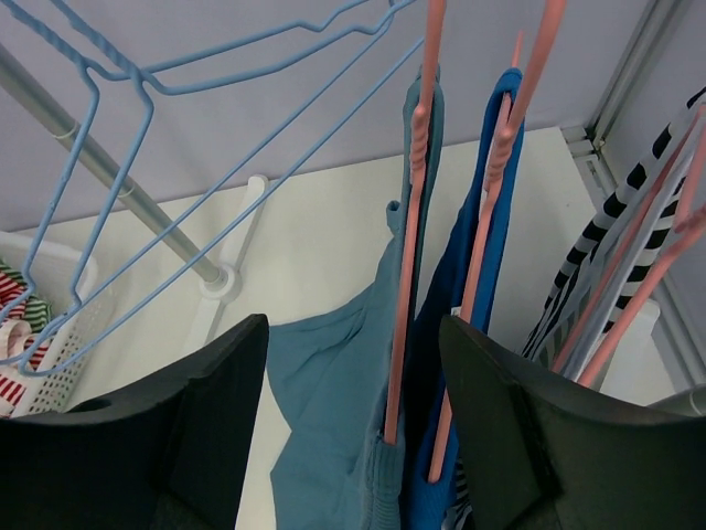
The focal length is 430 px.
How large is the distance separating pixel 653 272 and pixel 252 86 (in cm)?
52.1

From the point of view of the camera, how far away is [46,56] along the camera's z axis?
0.477 m

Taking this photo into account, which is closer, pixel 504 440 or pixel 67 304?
pixel 504 440

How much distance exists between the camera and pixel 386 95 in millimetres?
593

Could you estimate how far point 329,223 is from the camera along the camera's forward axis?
2.187 feet

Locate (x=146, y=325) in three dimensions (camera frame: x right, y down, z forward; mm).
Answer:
(-312, 82, 634)

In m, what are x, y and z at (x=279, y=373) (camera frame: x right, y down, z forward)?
(-0.103, 0.138, 0.574)

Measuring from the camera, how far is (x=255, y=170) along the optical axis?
69.6cm

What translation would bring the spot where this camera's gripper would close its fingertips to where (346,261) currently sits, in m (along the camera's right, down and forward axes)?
(-0.014, -0.032, 0.486)

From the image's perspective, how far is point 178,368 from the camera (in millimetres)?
97

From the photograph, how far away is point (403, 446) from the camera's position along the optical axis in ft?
0.549

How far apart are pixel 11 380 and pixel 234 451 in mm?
579

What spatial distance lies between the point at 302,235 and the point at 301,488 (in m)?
0.348

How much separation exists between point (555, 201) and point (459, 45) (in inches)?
10.26

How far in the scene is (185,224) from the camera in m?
0.704

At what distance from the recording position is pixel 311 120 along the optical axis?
2.022ft

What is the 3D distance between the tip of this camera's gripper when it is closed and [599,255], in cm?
25.3

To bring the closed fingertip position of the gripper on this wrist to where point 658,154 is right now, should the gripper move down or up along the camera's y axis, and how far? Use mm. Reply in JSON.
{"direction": "up", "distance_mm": 93}

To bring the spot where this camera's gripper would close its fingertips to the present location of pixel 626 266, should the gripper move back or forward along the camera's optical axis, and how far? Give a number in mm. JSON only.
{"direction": "forward", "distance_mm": 90}

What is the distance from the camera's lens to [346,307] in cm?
59.1

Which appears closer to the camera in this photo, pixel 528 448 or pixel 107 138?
pixel 528 448

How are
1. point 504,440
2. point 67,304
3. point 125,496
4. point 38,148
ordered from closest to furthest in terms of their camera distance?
point 125,496 < point 504,440 < point 38,148 < point 67,304

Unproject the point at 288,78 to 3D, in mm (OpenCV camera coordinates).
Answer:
(-88, -242, 547)

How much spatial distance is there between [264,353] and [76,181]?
673 mm

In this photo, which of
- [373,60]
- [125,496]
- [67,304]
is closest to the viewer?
[125,496]

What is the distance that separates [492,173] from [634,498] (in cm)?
11.3

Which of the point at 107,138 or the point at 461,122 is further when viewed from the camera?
the point at 461,122
